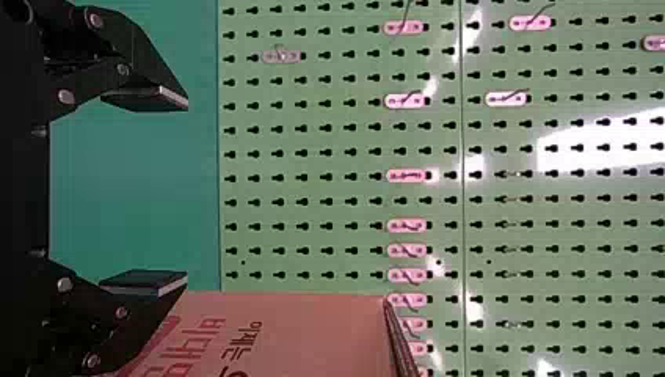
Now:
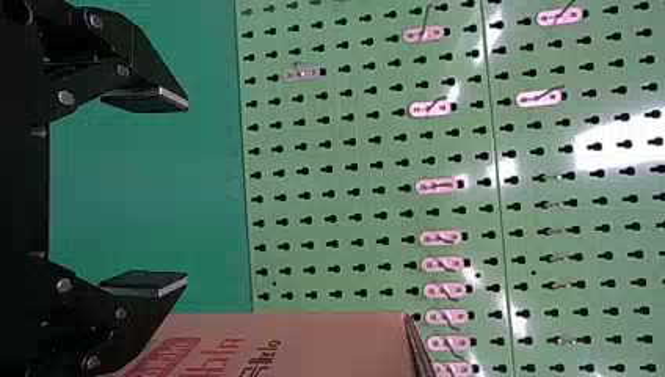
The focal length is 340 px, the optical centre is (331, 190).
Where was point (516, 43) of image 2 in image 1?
[489, 44]
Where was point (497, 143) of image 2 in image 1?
[465, 139]
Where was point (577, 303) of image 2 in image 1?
[525, 291]
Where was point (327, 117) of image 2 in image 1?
[304, 101]
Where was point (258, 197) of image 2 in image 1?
[231, 176]
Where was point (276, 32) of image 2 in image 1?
[258, 11]
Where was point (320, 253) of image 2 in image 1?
[290, 235]
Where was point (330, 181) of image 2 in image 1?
[303, 165]
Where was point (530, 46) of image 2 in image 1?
[502, 48]
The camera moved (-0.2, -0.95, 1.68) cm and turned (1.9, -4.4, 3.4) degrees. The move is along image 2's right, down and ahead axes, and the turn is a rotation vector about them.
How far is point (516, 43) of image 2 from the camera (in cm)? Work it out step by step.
In image 1: (489, 44)
Lens distortion: small
Corrected for the turn = (489, 44) rotated by (-1.9, 4.4, -3.4) degrees = (510, 42)
Shift in x = 510 - 516 = -6 px, too small to triangulate
Estimated depth ~ 64.5 cm
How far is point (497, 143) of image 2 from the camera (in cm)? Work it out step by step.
In image 1: (465, 139)
Lens distortion: small
Corrected for the turn = (465, 139) rotated by (-1.9, 4.4, -3.4) degrees = (492, 140)
Shift in x = 492 - 497 = -5 px, too small to triangulate
Estimated depth ~ 64.3 cm
